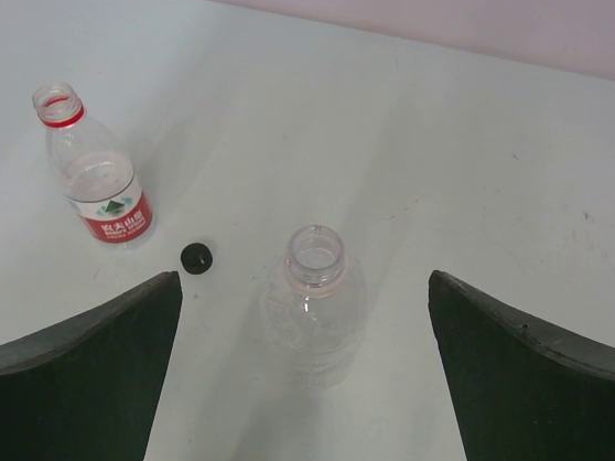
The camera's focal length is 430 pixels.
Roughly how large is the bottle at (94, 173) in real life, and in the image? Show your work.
True size ~ 15.5 cm
Edge pixels: (49, 85), (130, 241)
Apparent size = sqrt((130 - 49)**2 + (241 - 85)**2) = 176 px
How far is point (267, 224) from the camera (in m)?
0.45
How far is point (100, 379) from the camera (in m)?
0.09
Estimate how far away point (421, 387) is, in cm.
36.4
